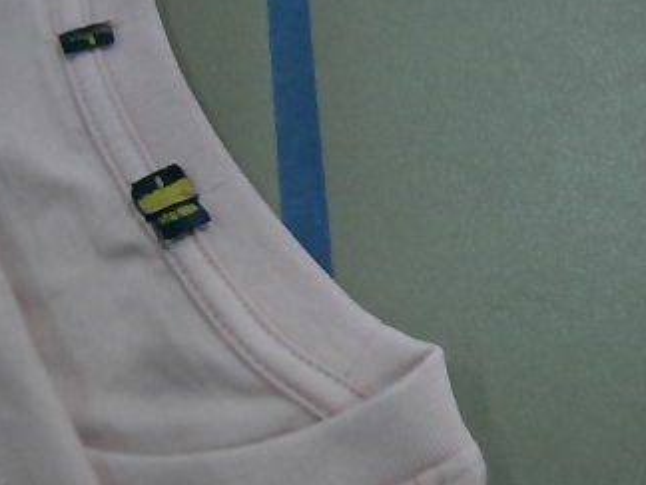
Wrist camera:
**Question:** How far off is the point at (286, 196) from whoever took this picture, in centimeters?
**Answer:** The estimated depth of the point at (286, 196) from the camera is 20.2cm.

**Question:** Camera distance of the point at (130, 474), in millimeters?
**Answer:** The distance from the camera to the point at (130, 474) is 175mm.

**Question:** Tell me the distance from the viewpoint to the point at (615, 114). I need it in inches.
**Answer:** From the viewpoint of this photo, the point at (615, 114) is 8.1in away.

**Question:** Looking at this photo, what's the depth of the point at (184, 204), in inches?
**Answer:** Along the camera's viewing axis, the point at (184, 204) is 7.8in out.

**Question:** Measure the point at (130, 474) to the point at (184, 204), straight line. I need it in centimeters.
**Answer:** The distance separating the point at (130, 474) and the point at (184, 204) is roughly 5.8cm.

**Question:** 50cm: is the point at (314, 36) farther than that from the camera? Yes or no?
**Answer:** no

